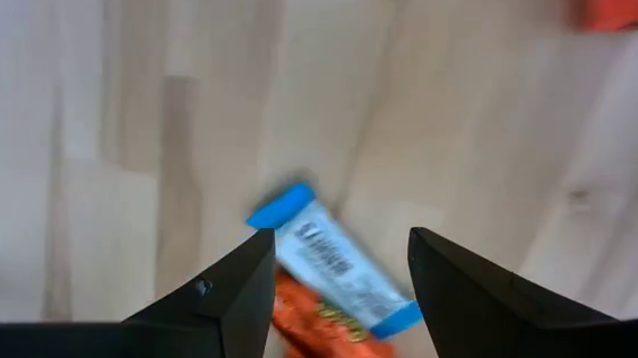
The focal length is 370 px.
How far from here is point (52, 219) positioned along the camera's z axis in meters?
0.180

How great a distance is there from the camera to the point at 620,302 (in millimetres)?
181

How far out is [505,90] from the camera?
0.149m

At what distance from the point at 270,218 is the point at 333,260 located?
3.5 cm

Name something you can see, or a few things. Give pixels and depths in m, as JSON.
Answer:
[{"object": "orange packet", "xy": [320, 322], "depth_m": 0.172}, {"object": "blue-and-white bar", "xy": [336, 268], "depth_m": 0.171}]

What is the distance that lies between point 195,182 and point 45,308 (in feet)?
0.400

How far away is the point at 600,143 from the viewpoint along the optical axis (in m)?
0.155

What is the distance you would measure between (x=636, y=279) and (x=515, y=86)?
0.383ft

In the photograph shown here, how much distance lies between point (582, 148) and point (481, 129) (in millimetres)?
44

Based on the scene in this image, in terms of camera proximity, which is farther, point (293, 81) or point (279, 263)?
point (279, 263)

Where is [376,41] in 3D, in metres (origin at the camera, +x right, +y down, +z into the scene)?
(0.022, -0.054, 0.145)

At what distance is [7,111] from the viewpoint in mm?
162

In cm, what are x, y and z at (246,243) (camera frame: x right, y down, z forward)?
(-1.8, 1.6, 9.3)

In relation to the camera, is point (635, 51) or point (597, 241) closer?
point (635, 51)

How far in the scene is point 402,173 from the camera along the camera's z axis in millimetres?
163

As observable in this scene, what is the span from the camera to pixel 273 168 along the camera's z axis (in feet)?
0.542

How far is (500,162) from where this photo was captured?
6.28 inches
